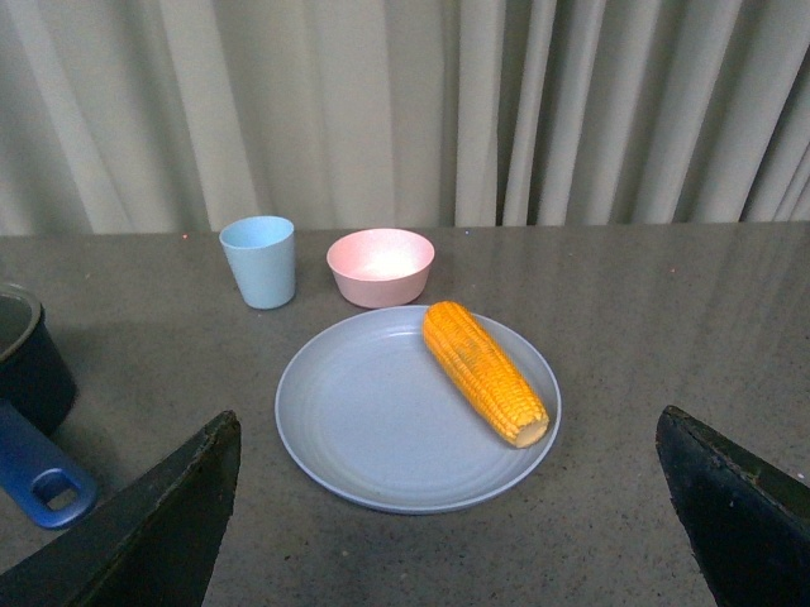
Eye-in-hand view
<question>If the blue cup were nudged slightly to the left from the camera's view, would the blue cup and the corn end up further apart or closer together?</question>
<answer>further apart</answer>
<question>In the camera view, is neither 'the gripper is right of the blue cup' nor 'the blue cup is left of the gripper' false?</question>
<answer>yes</answer>
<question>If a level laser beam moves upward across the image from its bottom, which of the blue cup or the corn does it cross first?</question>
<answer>the corn</answer>
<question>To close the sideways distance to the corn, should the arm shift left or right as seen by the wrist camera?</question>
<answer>right</answer>
